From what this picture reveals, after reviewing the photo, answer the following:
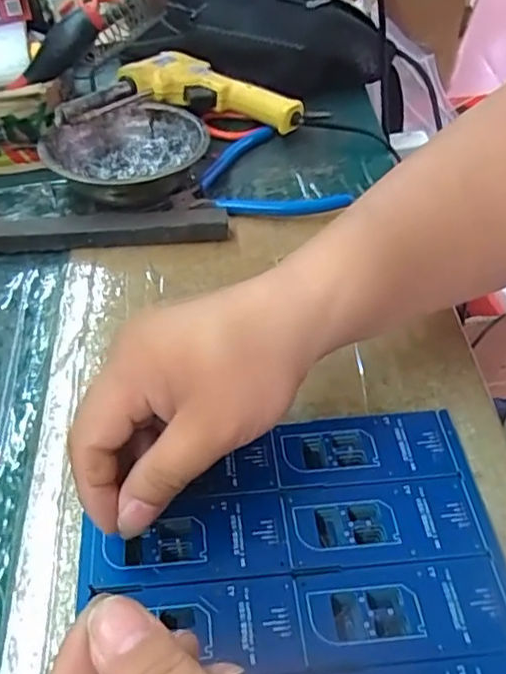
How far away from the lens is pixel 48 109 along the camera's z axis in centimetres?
48.9

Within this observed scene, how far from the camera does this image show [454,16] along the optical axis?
1761mm

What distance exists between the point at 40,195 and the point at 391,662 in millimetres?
419

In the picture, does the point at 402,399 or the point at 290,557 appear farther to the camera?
the point at 402,399

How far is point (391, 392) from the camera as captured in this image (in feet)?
1.203

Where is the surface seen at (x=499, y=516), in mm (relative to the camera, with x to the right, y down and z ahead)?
(126, 93, 314)

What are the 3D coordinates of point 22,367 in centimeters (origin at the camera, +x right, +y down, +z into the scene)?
(-14.4, 2.0, 38.1)

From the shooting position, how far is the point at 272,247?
45.3 cm

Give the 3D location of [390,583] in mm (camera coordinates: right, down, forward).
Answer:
(61, 111, 272)

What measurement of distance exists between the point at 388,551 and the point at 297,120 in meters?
0.384

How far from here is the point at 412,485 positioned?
0.304 m

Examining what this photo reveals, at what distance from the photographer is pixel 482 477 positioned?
32.7 cm

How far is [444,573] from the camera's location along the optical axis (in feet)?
0.900

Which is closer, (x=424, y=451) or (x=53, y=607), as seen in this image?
(x=53, y=607)

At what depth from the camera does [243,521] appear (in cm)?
29.0

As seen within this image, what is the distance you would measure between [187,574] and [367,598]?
0.081 m

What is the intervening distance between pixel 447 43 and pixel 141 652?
6.393 feet

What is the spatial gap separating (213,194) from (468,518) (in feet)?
1.013

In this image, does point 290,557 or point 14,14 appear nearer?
point 290,557

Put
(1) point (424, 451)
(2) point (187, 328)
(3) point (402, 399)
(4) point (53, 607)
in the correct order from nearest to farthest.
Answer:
(2) point (187, 328) → (4) point (53, 607) → (1) point (424, 451) → (3) point (402, 399)

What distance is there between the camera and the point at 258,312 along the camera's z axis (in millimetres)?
261

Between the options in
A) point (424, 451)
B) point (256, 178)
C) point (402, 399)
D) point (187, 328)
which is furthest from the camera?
point (256, 178)

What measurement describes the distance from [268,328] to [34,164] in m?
0.353
